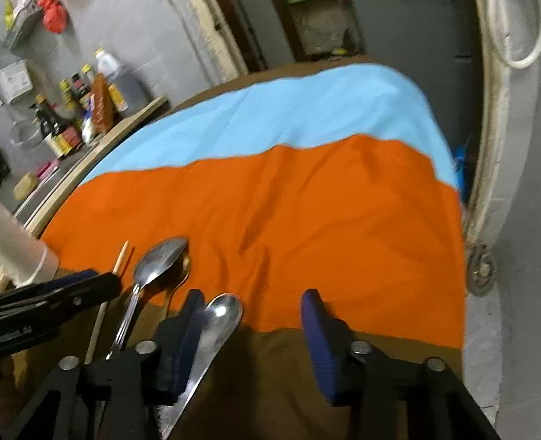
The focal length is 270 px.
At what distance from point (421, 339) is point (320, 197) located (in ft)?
0.363

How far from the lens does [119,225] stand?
23.9cm

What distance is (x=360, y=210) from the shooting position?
160mm

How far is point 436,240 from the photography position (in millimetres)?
139

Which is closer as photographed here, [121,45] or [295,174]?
[295,174]

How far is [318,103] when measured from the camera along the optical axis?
25.7 centimetres

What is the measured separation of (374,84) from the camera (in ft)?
0.805

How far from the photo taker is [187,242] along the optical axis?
0.188 meters

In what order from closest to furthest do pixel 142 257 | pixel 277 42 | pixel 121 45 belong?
pixel 142 257 → pixel 121 45 → pixel 277 42

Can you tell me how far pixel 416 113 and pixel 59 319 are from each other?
32.3 cm

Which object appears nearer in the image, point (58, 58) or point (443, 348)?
point (443, 348)

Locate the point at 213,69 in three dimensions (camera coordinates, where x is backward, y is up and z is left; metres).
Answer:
(-0.636, 0.416, 0.148)

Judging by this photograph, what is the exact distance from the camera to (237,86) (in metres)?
0.365

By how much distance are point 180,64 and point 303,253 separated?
724mm

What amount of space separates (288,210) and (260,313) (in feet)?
0.241

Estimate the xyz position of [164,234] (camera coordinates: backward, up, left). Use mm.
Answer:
(-204, -12, 86)

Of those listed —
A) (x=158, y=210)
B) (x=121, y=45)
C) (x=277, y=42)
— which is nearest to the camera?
(x=158, y=210)

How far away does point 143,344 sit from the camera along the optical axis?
7.4 cm

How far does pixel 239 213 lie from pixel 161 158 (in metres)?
0.175

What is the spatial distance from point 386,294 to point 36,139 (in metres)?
1.169

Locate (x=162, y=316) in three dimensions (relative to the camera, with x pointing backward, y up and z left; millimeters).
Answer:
(-146, -59, 66)

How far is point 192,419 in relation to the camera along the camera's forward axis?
96 millimetres

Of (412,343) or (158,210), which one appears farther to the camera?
(158,210)
